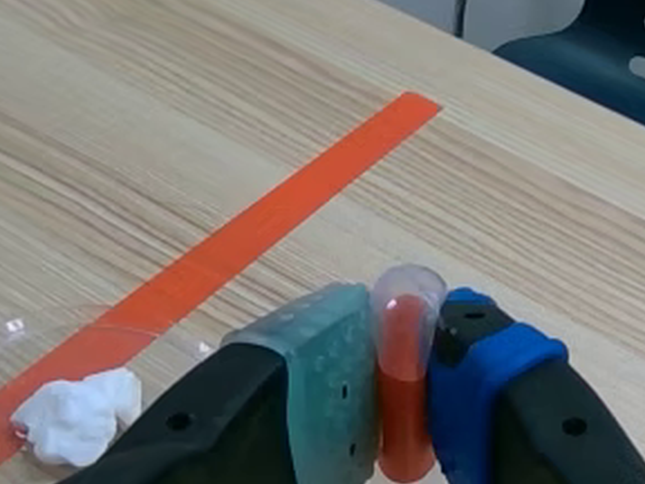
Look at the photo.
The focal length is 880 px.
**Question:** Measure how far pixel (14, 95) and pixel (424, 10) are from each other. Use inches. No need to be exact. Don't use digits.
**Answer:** Thirty-three inches

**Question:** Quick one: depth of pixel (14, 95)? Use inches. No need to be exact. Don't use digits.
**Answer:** Fifteen inches

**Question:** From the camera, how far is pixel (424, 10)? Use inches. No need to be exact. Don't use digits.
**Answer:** Forty-six inches

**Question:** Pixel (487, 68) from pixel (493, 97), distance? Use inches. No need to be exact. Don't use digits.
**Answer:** One inch

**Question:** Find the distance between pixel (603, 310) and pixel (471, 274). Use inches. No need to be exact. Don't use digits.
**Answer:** Two inches

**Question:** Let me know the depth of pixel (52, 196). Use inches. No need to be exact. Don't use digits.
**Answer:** Thirteen inches

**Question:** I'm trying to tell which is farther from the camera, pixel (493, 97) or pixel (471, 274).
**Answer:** Pixel (493, 97)

